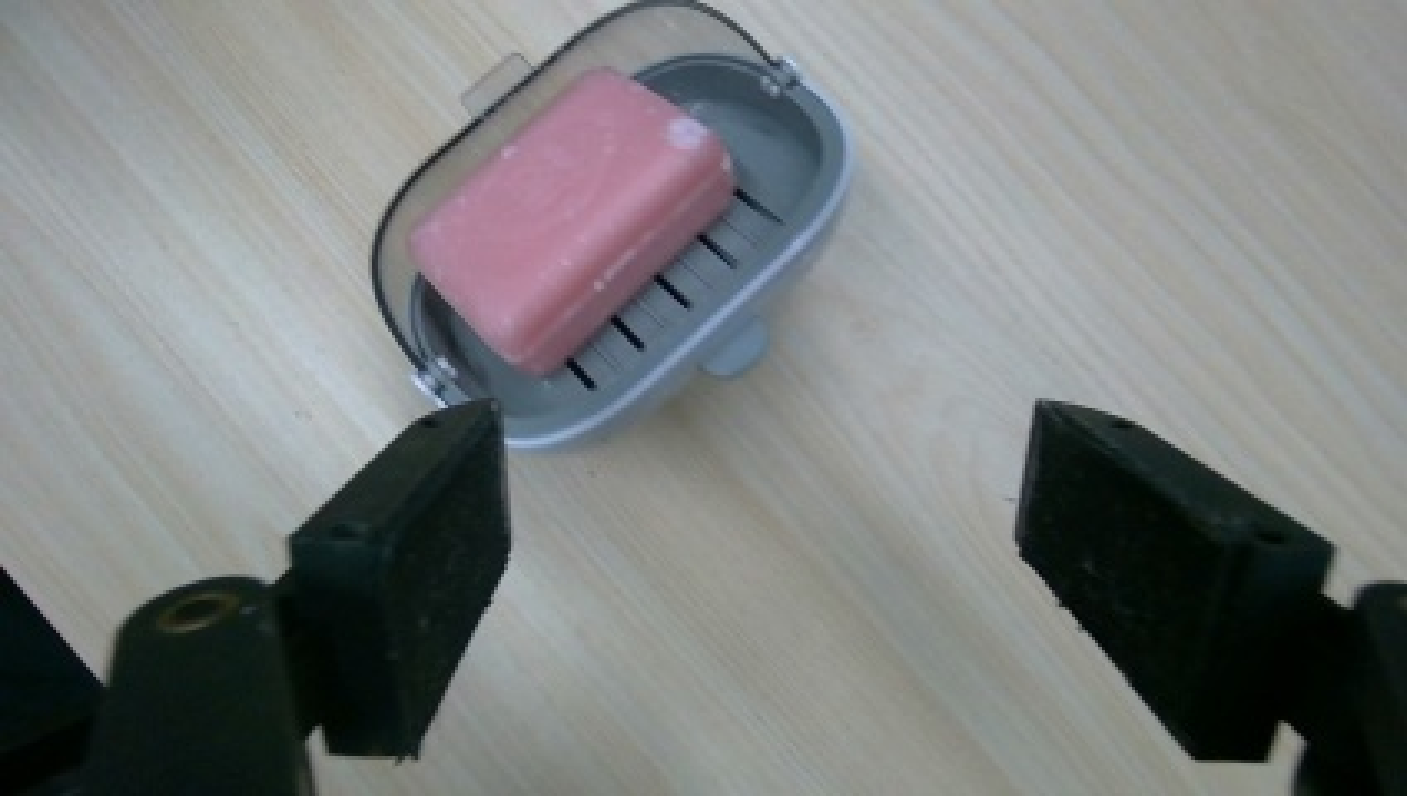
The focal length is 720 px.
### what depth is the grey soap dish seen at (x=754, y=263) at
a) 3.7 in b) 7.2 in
b)

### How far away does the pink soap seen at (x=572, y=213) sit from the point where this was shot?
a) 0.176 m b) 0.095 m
a)

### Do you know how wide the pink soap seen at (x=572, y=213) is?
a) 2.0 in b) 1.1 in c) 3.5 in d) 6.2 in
a)

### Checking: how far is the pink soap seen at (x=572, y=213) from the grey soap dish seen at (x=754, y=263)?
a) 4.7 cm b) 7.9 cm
a)

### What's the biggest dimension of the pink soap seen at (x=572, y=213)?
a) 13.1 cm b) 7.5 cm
b)

